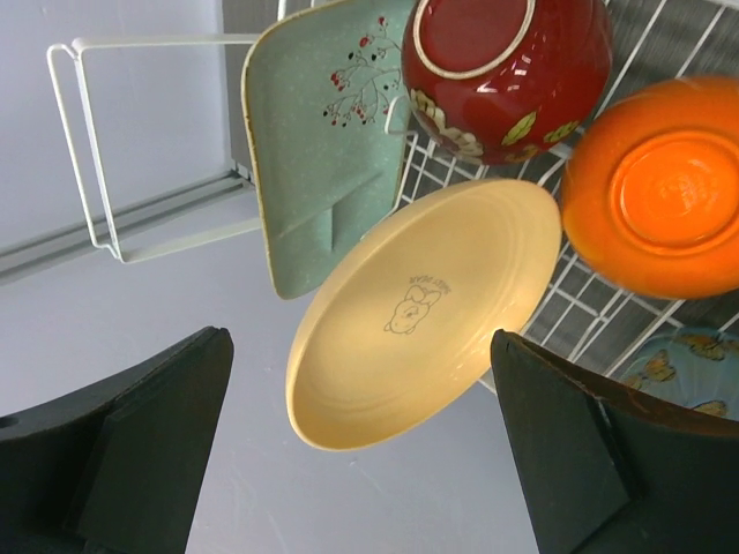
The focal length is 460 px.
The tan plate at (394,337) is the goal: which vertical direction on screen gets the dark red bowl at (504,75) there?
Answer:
Down.
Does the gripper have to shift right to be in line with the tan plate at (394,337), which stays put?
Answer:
Yes.
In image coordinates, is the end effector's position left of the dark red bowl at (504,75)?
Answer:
Yes.
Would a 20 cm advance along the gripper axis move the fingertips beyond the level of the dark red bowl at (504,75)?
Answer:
Yes.
